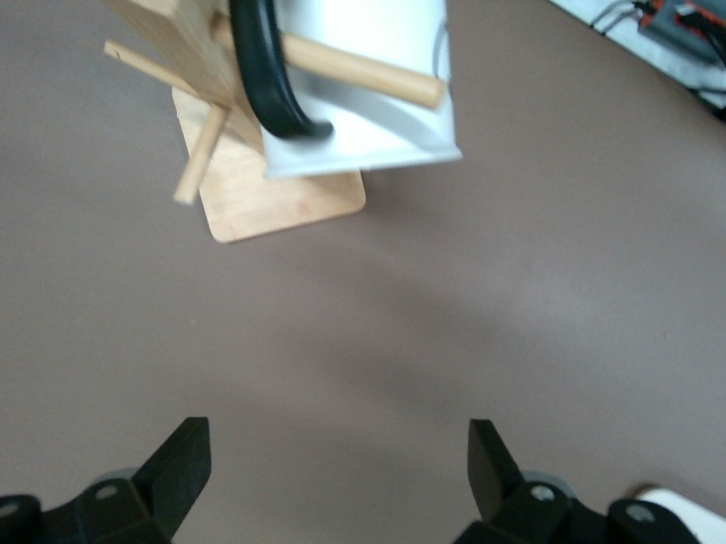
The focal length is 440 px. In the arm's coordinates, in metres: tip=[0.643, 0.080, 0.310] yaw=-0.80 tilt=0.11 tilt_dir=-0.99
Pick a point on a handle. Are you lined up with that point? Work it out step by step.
Handle: at (255, 33)
Going straight down, the gripper lands at: (327, 303)
Offset right in the image ~ -0.022 m
Offset up in the image ~ 0.137 m
Image right, in the arm's axes = (cos(yaw), sin(yaw)) = (cos(-0.80), sin(-0.80)) = (0.697, -0.717)
Image up, in the arm's axes = (-sin(yaw), cos(yaw)) = (0.717, 0.697)
Move = offset right * image right + offset up * image up = -0.022 * (0.697, -0.717) + 0.137 * (0.717, 0.697) = (0.083, 0.111) m
Target = tip + move = (0.643, 0.080) + (0.083, 0.111) = (0.726, 0.191) m
Distance to move = sqrt(0.083**2 + 0.111**2) = 0.139 m
Lined up (within 0.02 m)? 0.139 >= 0.02, so no
